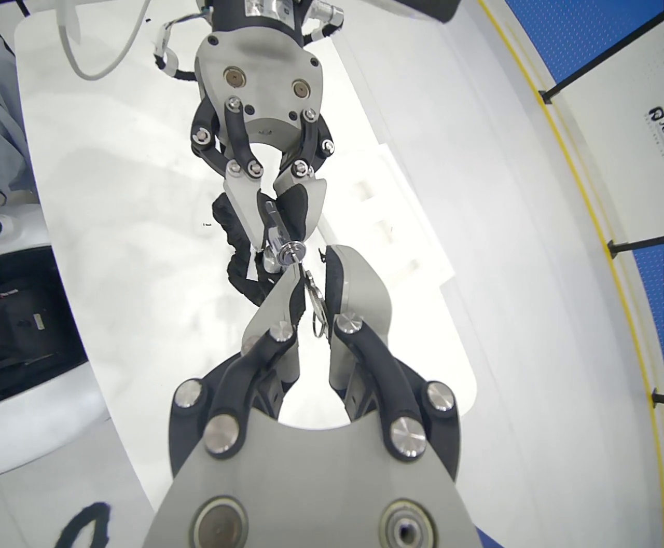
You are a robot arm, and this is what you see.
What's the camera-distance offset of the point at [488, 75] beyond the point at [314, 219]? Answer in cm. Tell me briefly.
157.9cm, approximately.
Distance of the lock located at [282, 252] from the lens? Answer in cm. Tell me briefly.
Roughly 15.6cm.
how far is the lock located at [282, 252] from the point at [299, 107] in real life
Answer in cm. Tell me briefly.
Roughly 9.4cm.
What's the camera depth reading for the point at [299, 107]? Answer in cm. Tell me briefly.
It's roughly 15.7cm from the lens.
